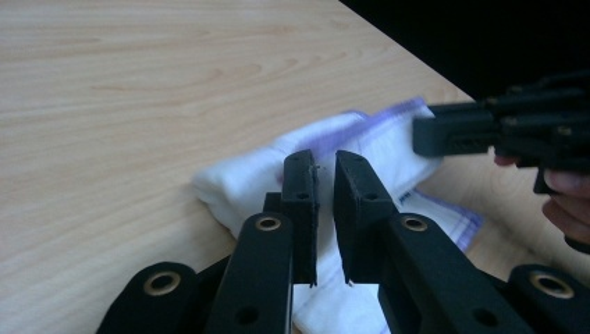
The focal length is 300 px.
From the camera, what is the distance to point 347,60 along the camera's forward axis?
360 millimetres

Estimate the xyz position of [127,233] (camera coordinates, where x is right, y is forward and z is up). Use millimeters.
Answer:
(-82, 146, -32)

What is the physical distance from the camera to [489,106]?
0.18m

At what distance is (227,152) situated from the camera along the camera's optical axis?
20.1 cm

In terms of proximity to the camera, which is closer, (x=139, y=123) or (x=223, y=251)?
(x=223, y=251)

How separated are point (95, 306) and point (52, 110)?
0.408 ft

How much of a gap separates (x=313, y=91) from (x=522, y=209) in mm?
218

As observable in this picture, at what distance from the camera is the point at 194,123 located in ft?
0.69

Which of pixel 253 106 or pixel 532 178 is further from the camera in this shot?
pixel 532 178

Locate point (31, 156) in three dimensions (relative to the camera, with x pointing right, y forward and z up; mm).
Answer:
(-137, 156, 6)

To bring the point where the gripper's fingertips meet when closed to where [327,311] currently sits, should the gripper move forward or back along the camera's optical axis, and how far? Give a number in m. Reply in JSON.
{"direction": "forward", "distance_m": 0.025}

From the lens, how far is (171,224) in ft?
0.51

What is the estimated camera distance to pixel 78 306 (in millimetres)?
121

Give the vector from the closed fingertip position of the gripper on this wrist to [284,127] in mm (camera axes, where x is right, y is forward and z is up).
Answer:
(-18, 124, 39)

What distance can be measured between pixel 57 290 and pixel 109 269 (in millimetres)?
19

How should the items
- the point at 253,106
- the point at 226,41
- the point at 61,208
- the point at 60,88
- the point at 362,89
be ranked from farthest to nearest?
1. the point at 362,89
2. the point at 226,41
3. the point at 253,106
4. the point at 60,88
5. the point at 61,208

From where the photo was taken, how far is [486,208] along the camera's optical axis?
255mm

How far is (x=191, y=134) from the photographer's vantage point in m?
0.20

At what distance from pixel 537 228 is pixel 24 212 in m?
0.36

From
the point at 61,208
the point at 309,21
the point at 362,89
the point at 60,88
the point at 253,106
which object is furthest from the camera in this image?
the point at 309,21

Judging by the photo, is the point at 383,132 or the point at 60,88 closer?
the point at 383,132

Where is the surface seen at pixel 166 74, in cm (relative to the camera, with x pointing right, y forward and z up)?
(-10.1, 23.5, 7.3)

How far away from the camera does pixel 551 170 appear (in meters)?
0.16

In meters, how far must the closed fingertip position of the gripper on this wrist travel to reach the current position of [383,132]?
0.07

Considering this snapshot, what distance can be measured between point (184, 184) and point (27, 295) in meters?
0.08

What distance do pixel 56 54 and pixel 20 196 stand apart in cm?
12.3

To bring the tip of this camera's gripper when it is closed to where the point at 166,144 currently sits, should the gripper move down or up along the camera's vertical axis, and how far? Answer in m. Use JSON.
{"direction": "up", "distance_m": 0.022}
